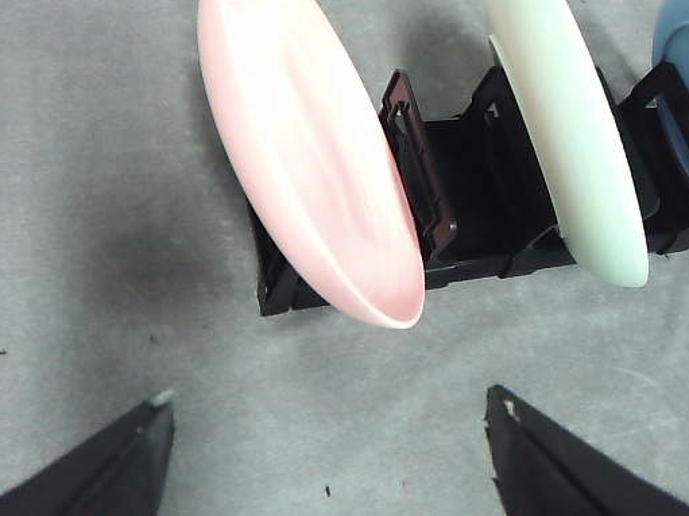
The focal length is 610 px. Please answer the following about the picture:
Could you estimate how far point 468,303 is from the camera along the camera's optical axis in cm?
39.4

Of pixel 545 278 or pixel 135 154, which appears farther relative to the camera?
pixel 545 278

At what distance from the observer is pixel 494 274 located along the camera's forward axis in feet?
1.326

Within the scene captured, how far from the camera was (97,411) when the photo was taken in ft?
1.020

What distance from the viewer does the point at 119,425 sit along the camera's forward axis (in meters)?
0.105

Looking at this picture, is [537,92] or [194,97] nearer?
[537,92]

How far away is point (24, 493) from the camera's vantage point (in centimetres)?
8.4

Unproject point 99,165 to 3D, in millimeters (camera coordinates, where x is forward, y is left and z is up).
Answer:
(365, 147, 56)

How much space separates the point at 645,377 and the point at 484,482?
0.138m

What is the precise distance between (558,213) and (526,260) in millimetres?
79

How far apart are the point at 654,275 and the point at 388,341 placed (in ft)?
0.688

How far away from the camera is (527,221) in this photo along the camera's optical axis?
0.367 metres

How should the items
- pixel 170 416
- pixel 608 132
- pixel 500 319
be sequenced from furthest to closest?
pixel 500 319 > pixel 608 132 > pixel 170 416

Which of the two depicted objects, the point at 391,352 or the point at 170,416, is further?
the point at 391,352

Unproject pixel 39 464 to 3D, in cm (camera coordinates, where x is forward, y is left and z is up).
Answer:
(29.5, 14.8, -10.0)

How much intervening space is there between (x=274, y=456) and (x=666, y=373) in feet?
0.873

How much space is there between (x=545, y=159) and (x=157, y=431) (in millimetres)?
240

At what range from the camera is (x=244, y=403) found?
1.088 ft

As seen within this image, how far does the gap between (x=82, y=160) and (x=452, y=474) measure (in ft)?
0.926

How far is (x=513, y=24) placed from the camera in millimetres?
288

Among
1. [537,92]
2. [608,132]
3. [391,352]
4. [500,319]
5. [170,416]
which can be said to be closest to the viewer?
[170,416]

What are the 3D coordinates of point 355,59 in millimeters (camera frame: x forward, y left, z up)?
(452, -8, 146)

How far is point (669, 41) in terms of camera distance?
1.334 feet
